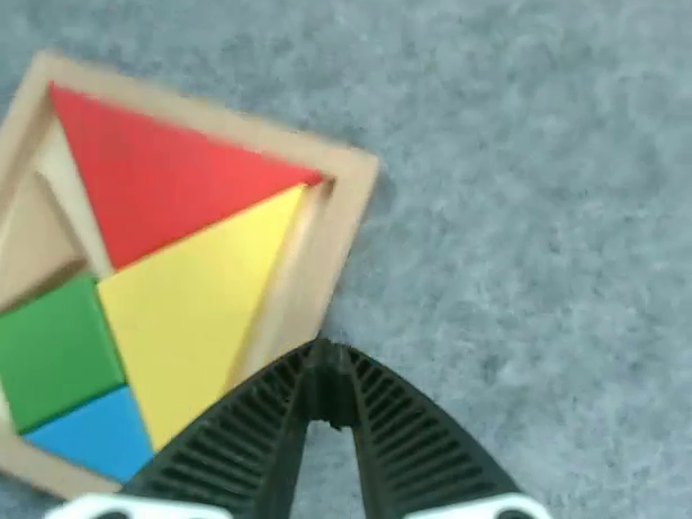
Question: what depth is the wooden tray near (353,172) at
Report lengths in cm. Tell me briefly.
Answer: Roughly 15.3 cm from the viewpoint.

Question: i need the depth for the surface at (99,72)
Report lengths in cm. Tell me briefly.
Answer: The depth is 16.9 cm.

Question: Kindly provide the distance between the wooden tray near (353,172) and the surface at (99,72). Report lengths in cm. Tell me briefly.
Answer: I'd say 9.1 cm.

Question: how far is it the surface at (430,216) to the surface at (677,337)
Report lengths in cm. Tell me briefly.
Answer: 7.8 cm or so.

